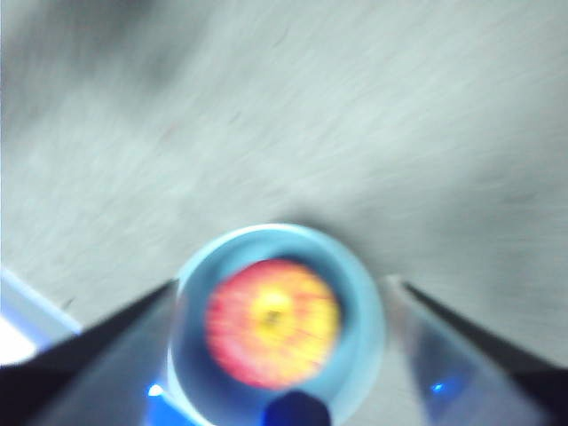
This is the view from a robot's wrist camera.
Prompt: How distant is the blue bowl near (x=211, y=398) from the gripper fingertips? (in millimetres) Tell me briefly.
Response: roughly 135mm

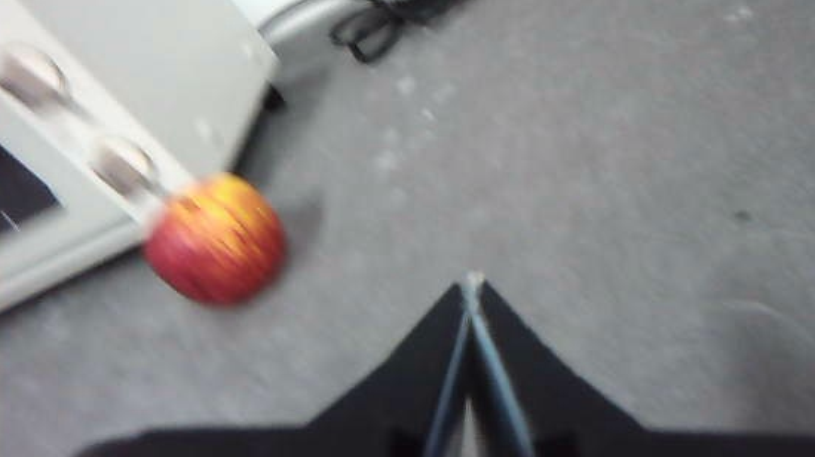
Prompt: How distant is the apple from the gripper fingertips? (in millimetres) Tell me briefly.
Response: roughly 284mm

